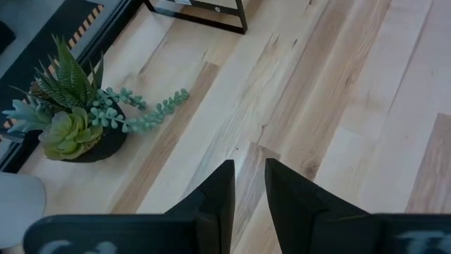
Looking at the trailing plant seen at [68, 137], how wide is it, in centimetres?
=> In reality, the trailing plant seen at [68, 137] is 6.2 centimetres wide.
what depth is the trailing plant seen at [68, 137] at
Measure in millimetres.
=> The trailing plant seen at [68, 137] sits 262 millimetres from the camera.
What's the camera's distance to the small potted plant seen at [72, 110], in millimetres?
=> Along the camera's viewing axis, the small potted plant seen at [72, 110] is 269 millimetres out.
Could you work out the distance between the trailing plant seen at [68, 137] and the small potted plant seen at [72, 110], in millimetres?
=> The trailing plant seen at [68, 137] and the small potted plant seen at [72, 110] sit about 33 millimetres from each other.
